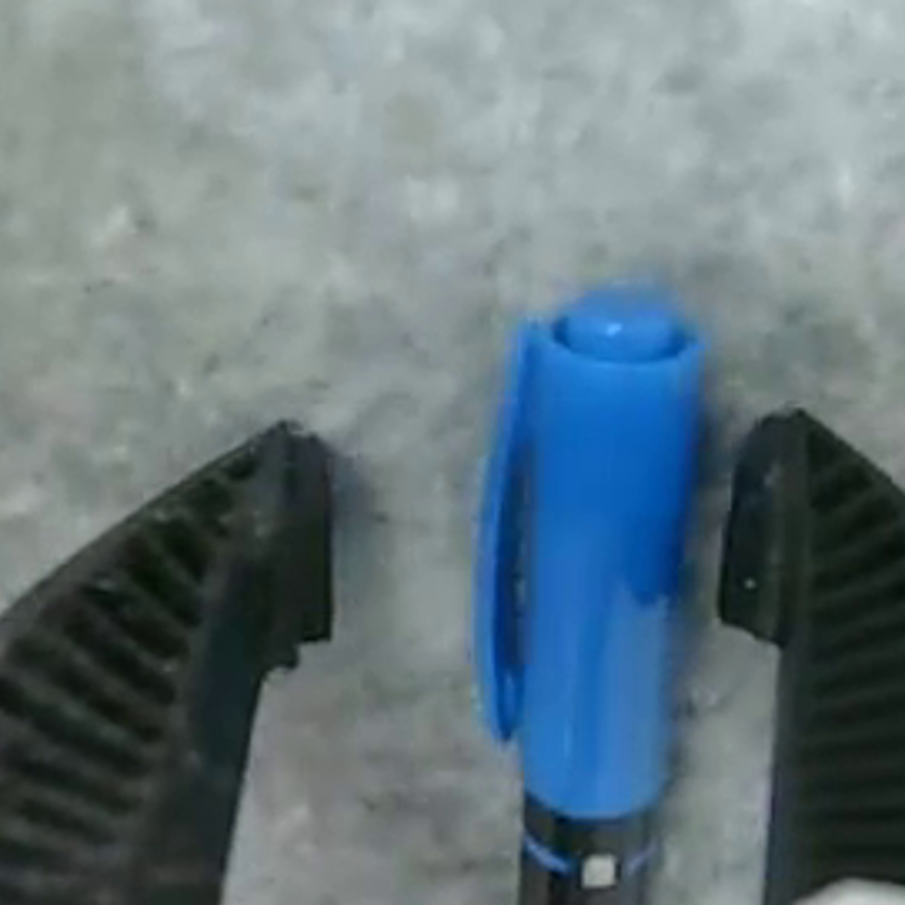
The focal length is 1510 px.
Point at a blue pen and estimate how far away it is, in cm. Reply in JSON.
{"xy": [602, 412], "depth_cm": 10.9}
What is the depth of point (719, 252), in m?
0.115
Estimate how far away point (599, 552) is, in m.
0.114
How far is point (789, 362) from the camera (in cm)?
11.8
